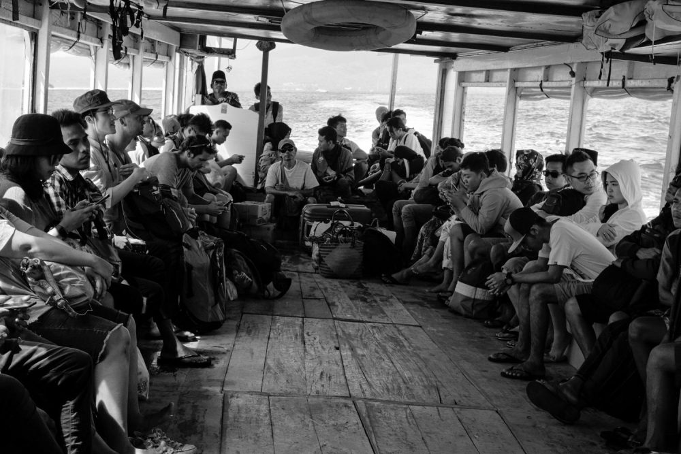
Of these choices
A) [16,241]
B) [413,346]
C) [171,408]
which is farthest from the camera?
[413,346]

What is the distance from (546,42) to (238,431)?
6.78m

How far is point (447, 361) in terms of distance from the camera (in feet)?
14.3

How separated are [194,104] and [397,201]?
188 inches

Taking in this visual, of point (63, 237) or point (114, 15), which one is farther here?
point (114, 15)

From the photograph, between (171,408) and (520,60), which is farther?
(520,60)

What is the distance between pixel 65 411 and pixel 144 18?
7409 mm

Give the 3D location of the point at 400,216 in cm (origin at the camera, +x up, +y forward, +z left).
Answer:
(11, 772, -63)

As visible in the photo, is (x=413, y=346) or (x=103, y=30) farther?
(x=103, y=30)

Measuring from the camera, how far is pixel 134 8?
24.0ft

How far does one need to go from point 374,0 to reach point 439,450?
14.5ft

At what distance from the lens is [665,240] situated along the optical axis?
11.2ft

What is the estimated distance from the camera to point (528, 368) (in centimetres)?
416

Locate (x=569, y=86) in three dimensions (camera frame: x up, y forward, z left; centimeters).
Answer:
(156, 814, -254)

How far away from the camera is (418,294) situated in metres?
6.32

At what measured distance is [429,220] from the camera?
23.0 ft

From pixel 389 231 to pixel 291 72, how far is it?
5949cm

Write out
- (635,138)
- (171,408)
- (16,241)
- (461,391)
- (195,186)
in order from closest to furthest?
(16,241) → (171,408) → (461,391) → (195,186) → (635,138)

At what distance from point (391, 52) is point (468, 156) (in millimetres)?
4677

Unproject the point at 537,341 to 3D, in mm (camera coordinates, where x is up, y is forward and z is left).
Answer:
(-659, 4223, -1136)

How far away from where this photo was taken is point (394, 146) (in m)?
9.73

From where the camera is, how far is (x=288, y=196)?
802cm

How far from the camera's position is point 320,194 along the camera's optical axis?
829cm
